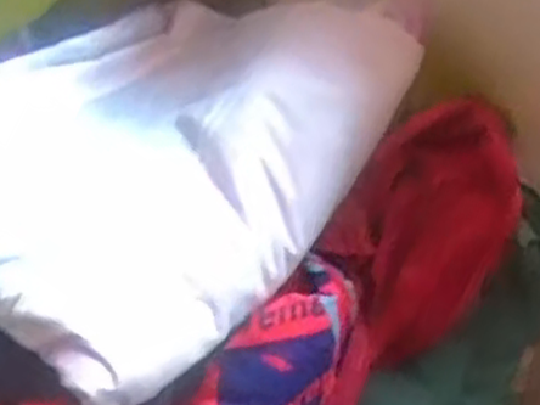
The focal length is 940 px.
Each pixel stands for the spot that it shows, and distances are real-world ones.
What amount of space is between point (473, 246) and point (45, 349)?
34.3cm

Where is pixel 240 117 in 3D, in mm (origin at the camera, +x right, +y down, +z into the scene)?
(-23, -65, 723)

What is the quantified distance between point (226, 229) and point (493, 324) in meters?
0.258

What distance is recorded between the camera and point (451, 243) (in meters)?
0.757

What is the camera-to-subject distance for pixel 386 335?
785mm

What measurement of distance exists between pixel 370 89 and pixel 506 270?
0.185 meters

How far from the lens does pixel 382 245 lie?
77.3 centimetres

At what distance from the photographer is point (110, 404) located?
1.974 ft

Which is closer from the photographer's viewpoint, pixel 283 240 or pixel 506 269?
pixel 283 240

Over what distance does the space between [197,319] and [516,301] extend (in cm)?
28.5

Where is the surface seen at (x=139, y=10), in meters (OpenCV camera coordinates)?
(-0.123, -0.181, 0.895)

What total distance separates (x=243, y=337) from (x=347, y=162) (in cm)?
16.8

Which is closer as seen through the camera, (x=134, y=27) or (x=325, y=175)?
(x=325, y=175)

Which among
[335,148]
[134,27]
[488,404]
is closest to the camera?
[335,148]

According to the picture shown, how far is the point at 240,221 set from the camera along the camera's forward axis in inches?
26.55

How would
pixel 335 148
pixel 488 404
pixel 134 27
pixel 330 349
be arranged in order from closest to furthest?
pixel 330 349 < pixel 335 148 < pixel 488 404 < pixel 134 27

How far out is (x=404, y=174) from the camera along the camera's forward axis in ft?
2.455

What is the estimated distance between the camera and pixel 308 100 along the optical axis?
0.727m

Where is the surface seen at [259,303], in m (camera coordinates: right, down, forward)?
(-0.007, 0.072, 0.665)

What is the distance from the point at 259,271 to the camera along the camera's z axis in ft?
2.187

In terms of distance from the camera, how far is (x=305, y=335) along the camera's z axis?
644 millimetres

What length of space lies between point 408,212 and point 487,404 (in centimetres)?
18.9

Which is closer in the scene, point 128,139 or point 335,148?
point 335,148
